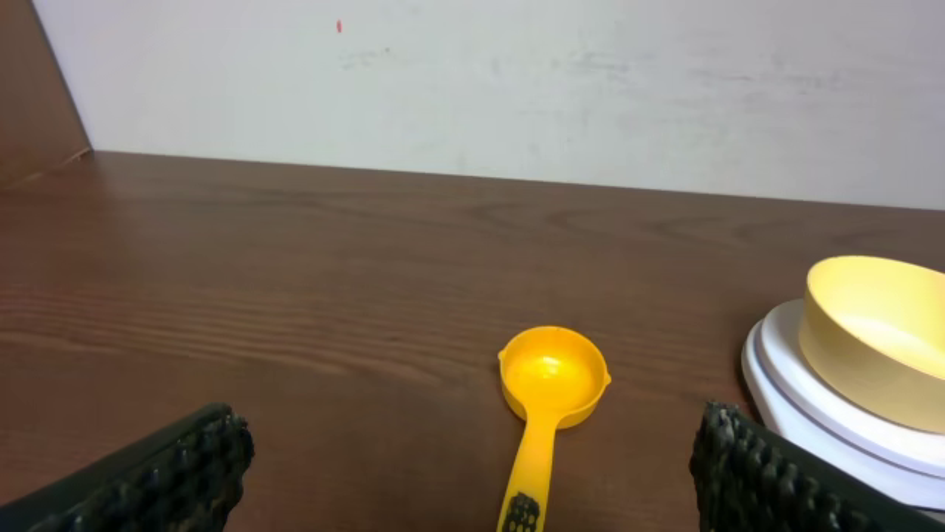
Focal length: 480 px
**Question:** If I wanted my jaws lined up with the pale yellow bowl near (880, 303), how far would I slide sideways? In centimetres, please.
**Answer:** right by 26.6 cm

**Question:** How far is the yellow scoop near (555, 379) from the end effector fingertips? In centimetres, please.
**Answer:** 22.5 cm

**Question:** My hand camera: how far up or down to the white scale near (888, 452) from my aim? In centimetres, please.
**Answer:** down by 12.6 cm

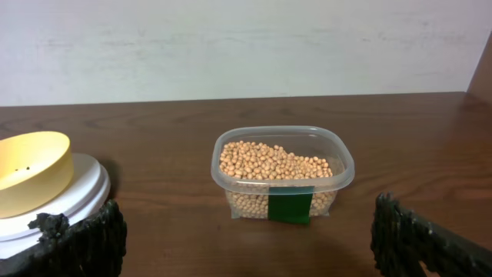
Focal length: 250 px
**Question:** If I wanted my jaws lined up with the pale yellow bowl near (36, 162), how far would I slide sideways? In centimetres, please.
**Answer:** left by 27.1 cm

**Question:** How far is the white scale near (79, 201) from the end effector fingertips? In centimetres, please.
**Answer:** 26.9 cm

